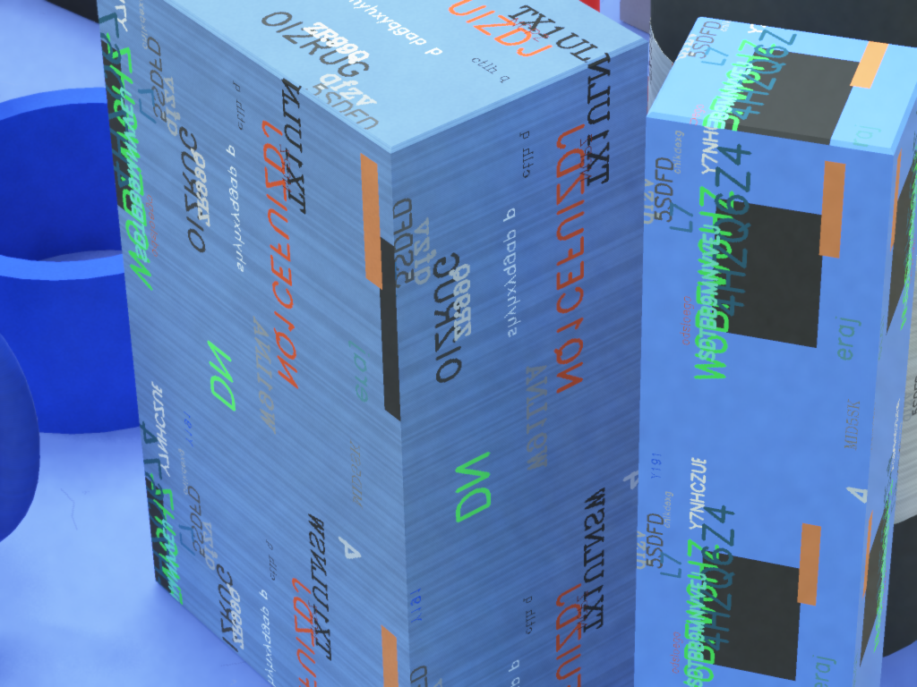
1. Between point column 363, row 108 and point column 79, row 471, which is at greater depth?
Point column 79, row 471.
2. For point column 102, row 162 and point column 169, row 221, which is farther from the camera?
Point column 102, row 162.
3. I want to know how far point column 79, row 471 is from point column 758, row 215.
Roughly 27.2 centimetres.
4. Could you estimate how far point column 414, row 462 is from the camera?
Roughly 60.5 centimetres.
5. Please report the distance between the lens and point column 758, row 215.
Roughly 54.1 centimetres.
6. How far back from the lens is point column 309, row 564?
Roughly 65.5 centimetres.
